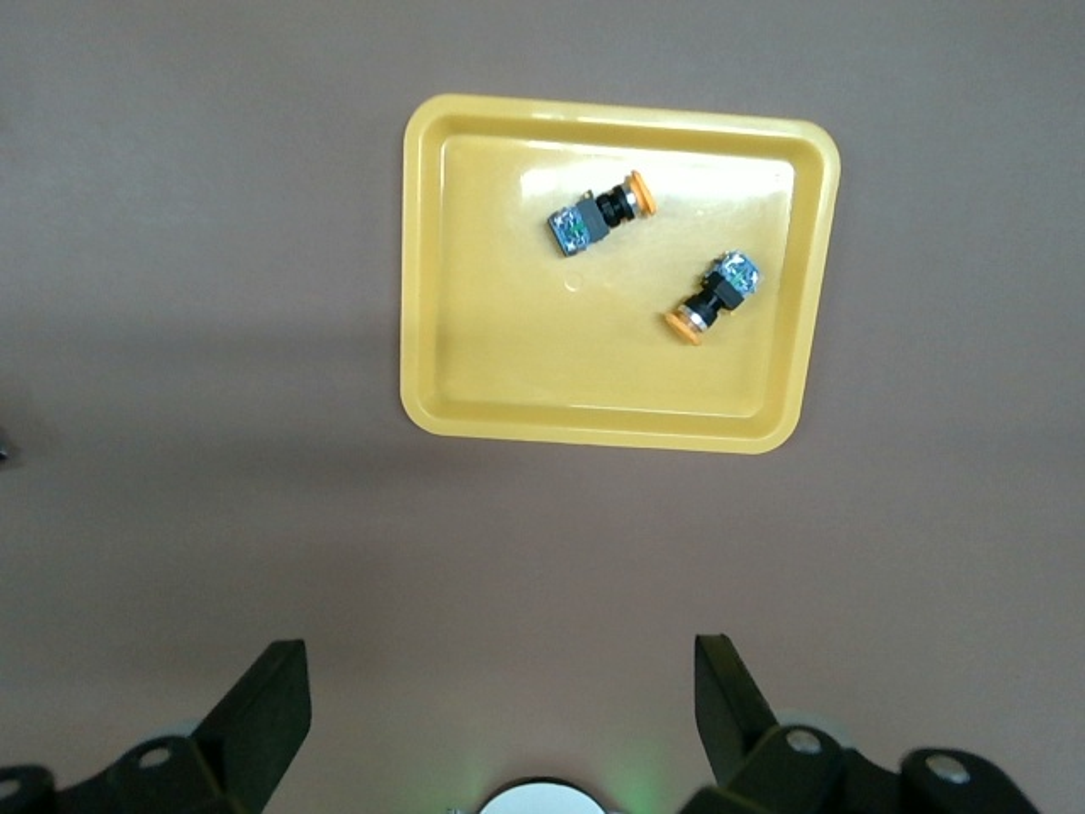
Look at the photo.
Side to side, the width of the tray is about 333 mm.
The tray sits 554 mm from the camera.
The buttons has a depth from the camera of 506 mm.
